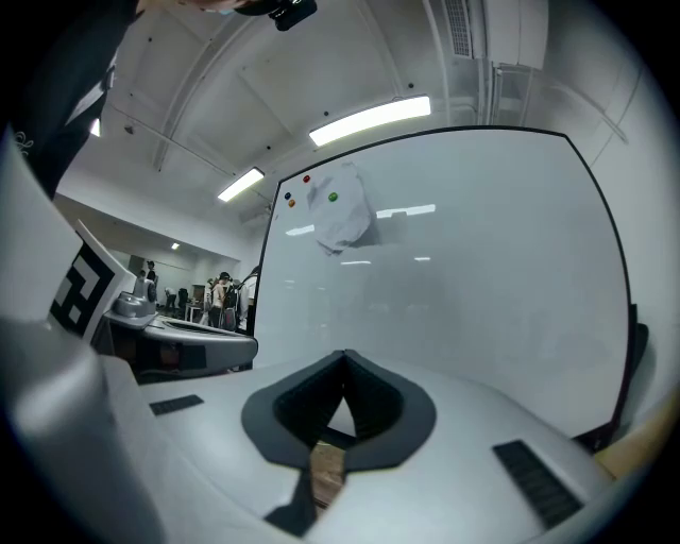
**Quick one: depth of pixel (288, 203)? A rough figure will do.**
2 feet.

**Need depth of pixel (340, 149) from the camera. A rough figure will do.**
6 feet.

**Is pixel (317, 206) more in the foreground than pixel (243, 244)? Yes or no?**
Yes.

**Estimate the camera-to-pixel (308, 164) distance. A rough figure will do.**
7 feet.

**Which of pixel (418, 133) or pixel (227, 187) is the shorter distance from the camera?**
Pixel (418, 133).

